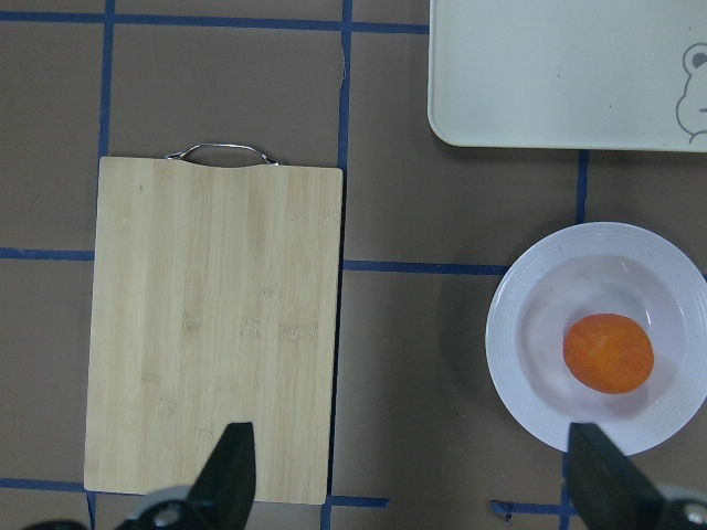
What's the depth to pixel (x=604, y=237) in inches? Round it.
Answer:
approx. 19 inches
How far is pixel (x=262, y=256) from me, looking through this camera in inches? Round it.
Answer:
approx. 20 inches
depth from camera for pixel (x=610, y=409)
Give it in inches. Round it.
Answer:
approx. 20 inches
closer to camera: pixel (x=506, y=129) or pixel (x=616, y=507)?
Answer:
pixel (x=616, y=507)
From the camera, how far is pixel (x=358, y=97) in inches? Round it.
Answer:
approx. 20 inches
